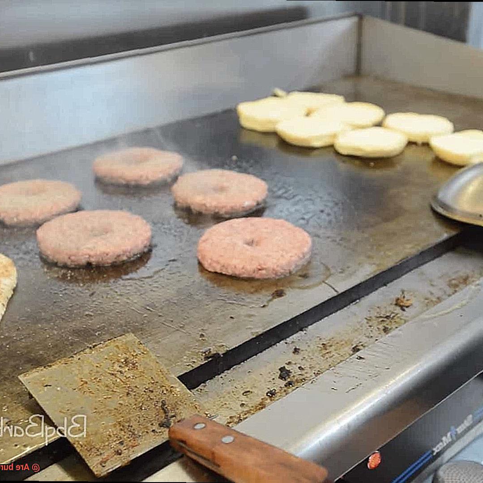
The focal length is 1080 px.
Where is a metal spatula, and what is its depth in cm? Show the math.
Position in the image: (112, 400)
Edges: (21, 380), (198, 412)
Span in pixels = √((198 - 21)² + (412 - 380)²) = 180 px
Physical span ≈ 13.8 cm
Depth = focal length · physical span / span in pixels = 1080 · 13.8 / 180 = 82.8 cm
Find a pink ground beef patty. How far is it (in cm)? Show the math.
Position in the image: (94, 238)
Edges: (38, 241), (150, 234)
Span in pixels = √((150 - 38)² + (241 - 234)²) = 112 px
Physical span ≈ 11.4 cm
Depth = focal length · physical span / span in pixels = 1080 · 11.4 / 112 = 109.9 cm
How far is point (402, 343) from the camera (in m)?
0.883
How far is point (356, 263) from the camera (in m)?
1.062
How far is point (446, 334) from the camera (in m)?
0.895
